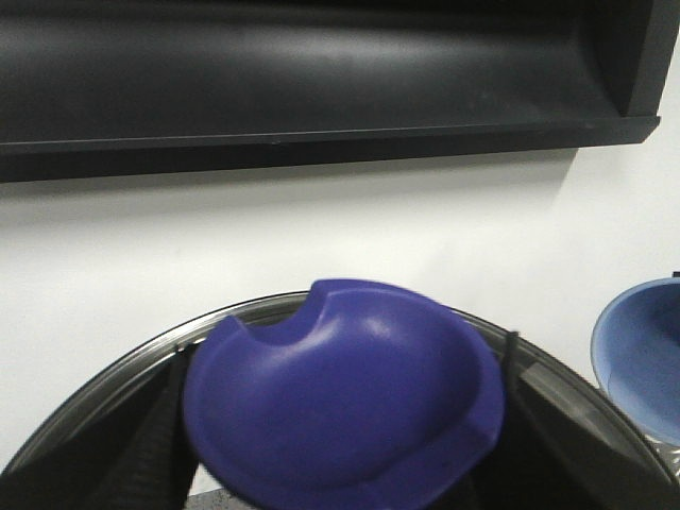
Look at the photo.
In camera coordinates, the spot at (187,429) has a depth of 81 mm.
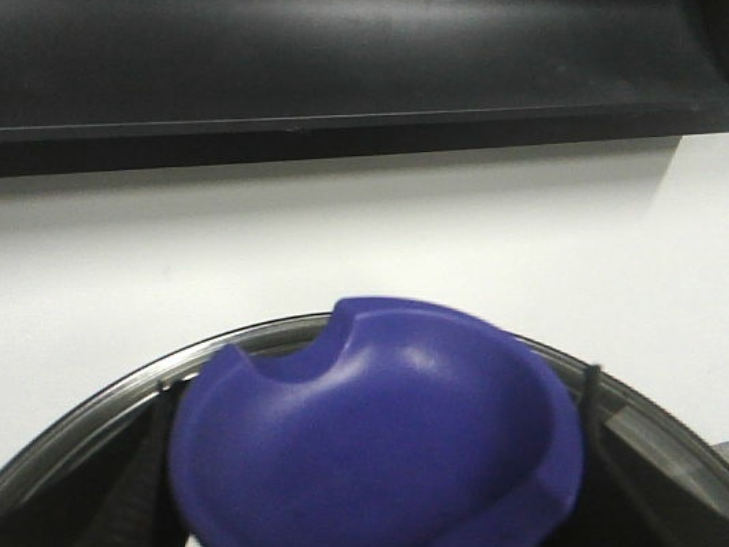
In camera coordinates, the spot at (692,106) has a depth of 408 mm.
